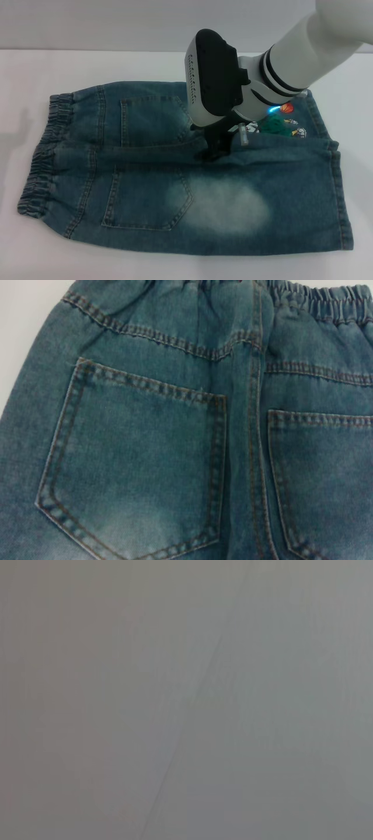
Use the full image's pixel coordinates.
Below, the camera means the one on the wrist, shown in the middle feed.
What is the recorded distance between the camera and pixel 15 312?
10.17 inches

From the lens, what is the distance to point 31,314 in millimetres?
261

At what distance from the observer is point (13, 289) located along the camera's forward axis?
0.265 meters

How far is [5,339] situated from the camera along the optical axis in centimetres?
24.8

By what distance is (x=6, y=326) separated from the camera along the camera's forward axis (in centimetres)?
25.2

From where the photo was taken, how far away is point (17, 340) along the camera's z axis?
0.250 m

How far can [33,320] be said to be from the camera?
0.852 ft

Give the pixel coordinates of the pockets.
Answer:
[140, 467]
